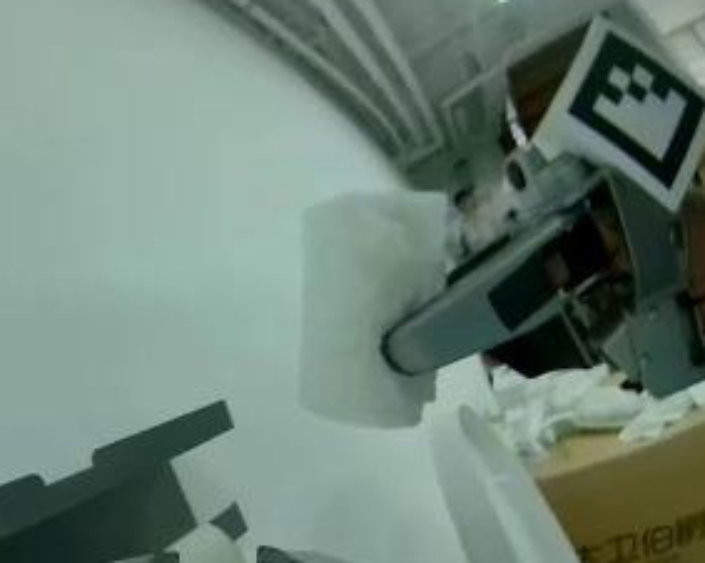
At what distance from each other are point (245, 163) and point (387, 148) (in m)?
3.075

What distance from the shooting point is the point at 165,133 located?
532 millimetres

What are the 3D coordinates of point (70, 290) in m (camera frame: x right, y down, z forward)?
(-0.229, -0.002, 0.257)

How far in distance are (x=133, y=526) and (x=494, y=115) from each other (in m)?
4.673

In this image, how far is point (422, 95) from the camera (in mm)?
2933

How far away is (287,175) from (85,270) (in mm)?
681

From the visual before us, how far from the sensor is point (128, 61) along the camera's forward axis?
1.838 ft

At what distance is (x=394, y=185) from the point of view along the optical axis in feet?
8.911

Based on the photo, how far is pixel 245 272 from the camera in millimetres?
524

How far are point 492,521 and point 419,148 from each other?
382.8cm

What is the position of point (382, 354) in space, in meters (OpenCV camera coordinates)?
(0.015, 0.034, 0.183)

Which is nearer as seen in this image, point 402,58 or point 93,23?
point 93,23

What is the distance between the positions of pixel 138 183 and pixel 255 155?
42.1 centimetres

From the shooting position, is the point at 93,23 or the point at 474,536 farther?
the point at 93,23

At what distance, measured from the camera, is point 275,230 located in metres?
0.688

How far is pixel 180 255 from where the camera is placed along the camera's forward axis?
0.414 metres

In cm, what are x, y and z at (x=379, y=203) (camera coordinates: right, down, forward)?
(1.3, -3.6, 18.6)

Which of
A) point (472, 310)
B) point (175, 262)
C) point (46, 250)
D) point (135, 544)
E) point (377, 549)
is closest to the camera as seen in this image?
point (472, 310)

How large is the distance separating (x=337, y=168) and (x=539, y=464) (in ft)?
3.726

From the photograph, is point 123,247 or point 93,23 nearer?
point 123,247

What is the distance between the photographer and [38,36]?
384mm

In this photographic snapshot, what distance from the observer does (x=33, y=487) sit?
0.102 metres

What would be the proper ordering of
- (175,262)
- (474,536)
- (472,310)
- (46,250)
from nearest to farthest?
(472,310), (46,250), (474,536), (175,262)
